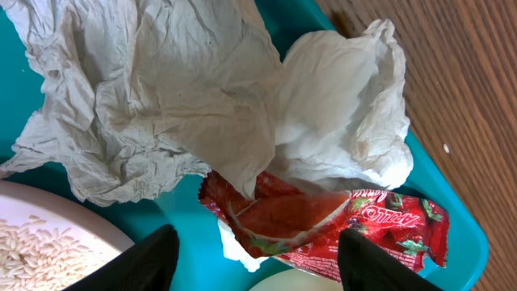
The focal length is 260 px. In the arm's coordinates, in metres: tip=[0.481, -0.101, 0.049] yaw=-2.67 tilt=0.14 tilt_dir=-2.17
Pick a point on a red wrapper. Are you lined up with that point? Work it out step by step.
Red wrapper: at (287, 225)
Going straight down, the gripper lands at: (253, 218)
Offset right in the picture: about 0.015 m
Offset up in the picture: about -0.005 m
Picture right, in the arm's axes = (cos(yaw), sin(yaw)) = (cos(-2.67), sin(-2.67)) = (-0.891, -0.454)
Picture up, in the arm's axes = (-sin(yaw), cos(yaw)) = (0.454, -0.891)
Move = offset right * picture right + offset up * picture up = 0.015 * (-0.891, -0.454) + (-0.005) * (0.454, -0.891) = (-0.016, -0.002) m
Target = tip + move = (0.481, -0.101) + (-0.016, -0.002) = (0.465, -0.103) m
Distance to move = sqrt((-0.016)^2 + (-0.002)^2) = 0.016 m
Lined up (within 0.02 m)? 0.016 < 0.02, so yes
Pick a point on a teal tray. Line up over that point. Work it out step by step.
Teal tray: at (207, 272)
Going straight down, the gripper lands at: (253, 218)
Offset right in the picture: about -0.025 m
Offset up in the picture: about -0.069 m
Picture right, in the arm's axes = (cos(yaw), sin(yaw)) = (cos(-2.67), sin(-2.67)) = (-0.891, -0.454)
Picture up, in the arm's axes = (-sin(yaw), cos(yaw)) = (0.454, -0.891)
Move = offset right * picture right + offset up * picture up = -0.025 * (-0.891, -0.454) + (-0.069) * (0.454, -0.891) = (-0.009, 0.073) m
Target = tip + move = (0.481, -0.101) + (-0.009, 0.073) = (0.472, -0.028) m
Distance to move = sqrt((-0.009)^2 + 0.073^2) = 0.074 m
Lined up to begin with (within 0.02 m)? 0.074 >= 0.02, so no
